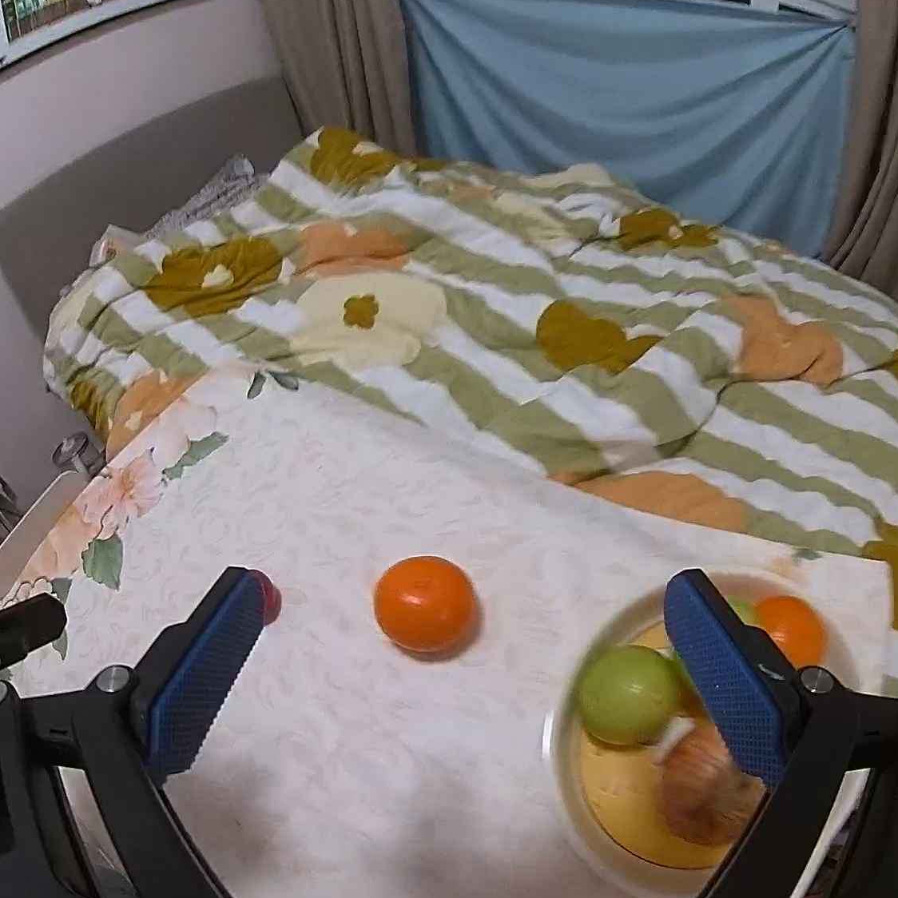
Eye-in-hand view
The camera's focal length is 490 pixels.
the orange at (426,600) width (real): 2.3 inches
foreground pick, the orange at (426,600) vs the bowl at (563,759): The bowl
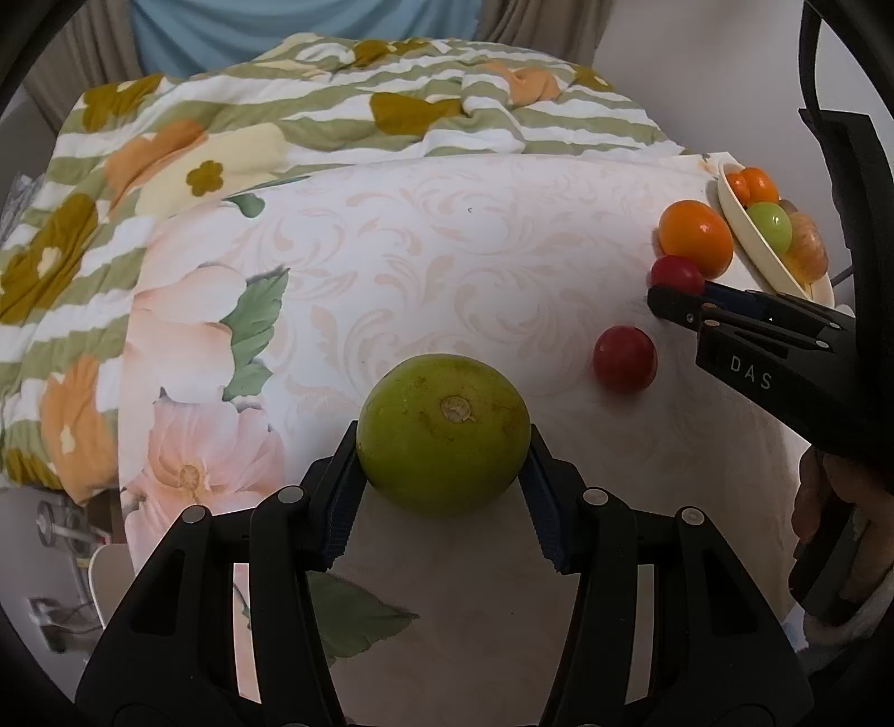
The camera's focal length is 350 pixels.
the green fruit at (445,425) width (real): 1.8 inches
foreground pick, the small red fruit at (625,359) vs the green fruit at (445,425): The green fruit
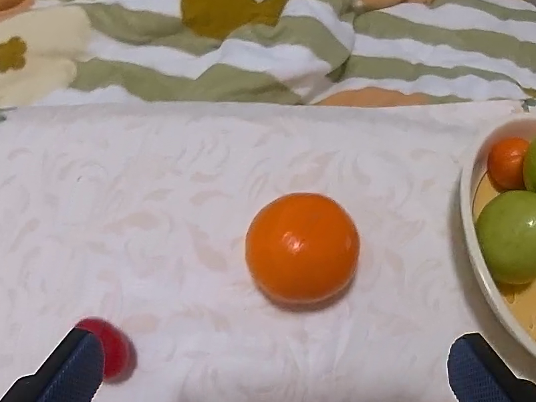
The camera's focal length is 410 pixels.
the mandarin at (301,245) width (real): 2.2 inches
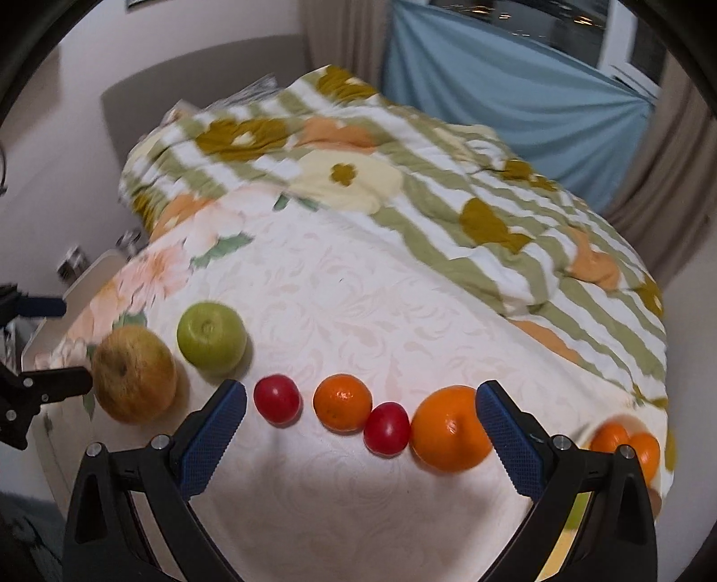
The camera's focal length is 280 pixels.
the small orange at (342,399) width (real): 1.4 inches
